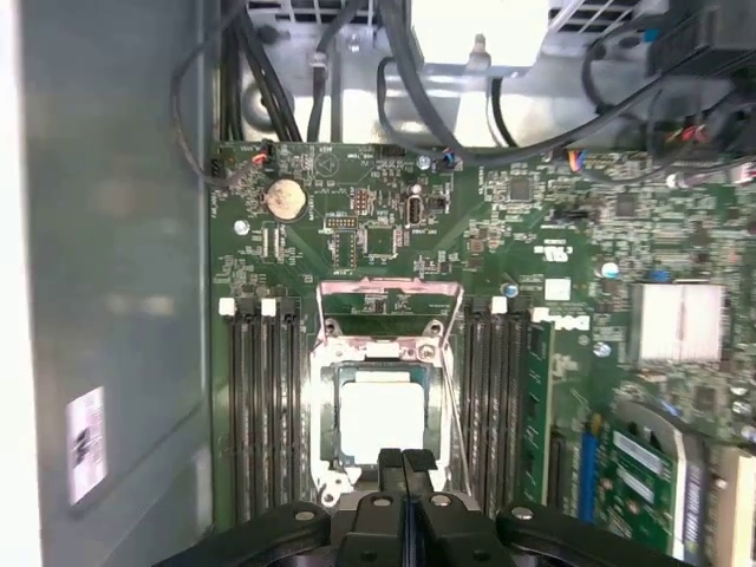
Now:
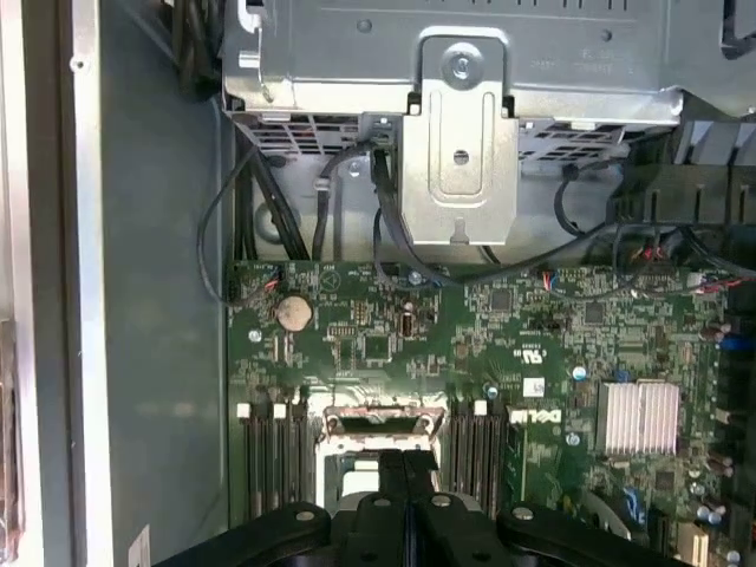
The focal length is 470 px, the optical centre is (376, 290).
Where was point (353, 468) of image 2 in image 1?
[354, 380]
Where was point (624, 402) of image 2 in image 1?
[661, 305]
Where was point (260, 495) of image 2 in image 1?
[247, 410]
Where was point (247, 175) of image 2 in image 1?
[234, 48]
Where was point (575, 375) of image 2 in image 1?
[606, 273]
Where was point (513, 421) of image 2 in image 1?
[536, 320]
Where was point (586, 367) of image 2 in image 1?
[617, 266]
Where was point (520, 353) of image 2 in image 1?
[542, 250]
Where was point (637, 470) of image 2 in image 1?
[674, 386]
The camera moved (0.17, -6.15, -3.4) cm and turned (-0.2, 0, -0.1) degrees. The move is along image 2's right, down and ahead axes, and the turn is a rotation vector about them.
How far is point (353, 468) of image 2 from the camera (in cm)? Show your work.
Same point in image 1: (354, 380)
Lens distortion: small
Corrected for the turn = (354, 380) rotated by (0.2, 0, 0.1) degrees = (354, 378)
Shift in y = 378 - 468 = -90 px
Pixels from centre = 378 - 290 = 88 px
Depth = (focal length × move down - pixels from centre × move ahead) / shift = (470 × (-6.15) - 88 × (-3.4)) / (-90) = (-2890.5 - (-299.2)) / (-90) = -2591.3 / (-90) = 28.8 cm
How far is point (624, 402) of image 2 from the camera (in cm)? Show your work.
Same point in image 1: (661, 305)
Lens distortion: small
Corrected for the turn = (661, 305) rotated by (0.2, 0, 0.1) degrees = (661, 304)
Shift in y = 304 - 402 = -98 px
Pixels from centre = 304 - 290 = 14 px
Depth = (focal length × move down - pixels from centre × move ahead) / shift = (470 × (-6.15) - 14 × (-3.4)) / (-98) = (-2890.5 - (-47.6)) / (-98) = -2842.9 / (-98) = 29.0 cm
